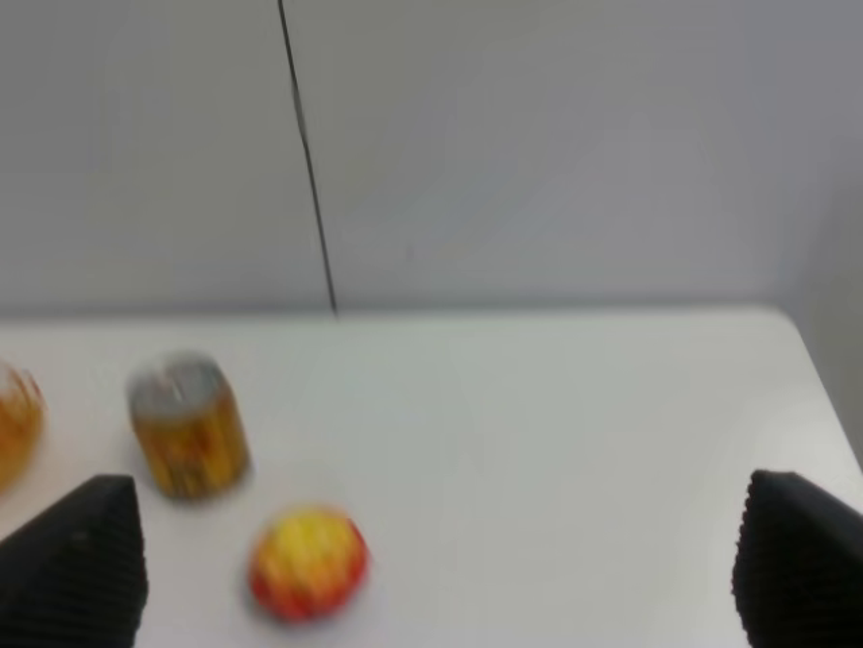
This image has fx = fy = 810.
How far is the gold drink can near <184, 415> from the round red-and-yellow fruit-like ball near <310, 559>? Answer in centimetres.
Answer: About 11.5 centimetres.
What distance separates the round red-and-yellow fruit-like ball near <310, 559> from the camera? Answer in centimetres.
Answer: About 40.0 centimetres.
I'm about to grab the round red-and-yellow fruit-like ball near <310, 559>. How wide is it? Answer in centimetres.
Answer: Something like 5.3 centimetres.
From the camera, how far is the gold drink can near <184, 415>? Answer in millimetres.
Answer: That's 454 millimetres.
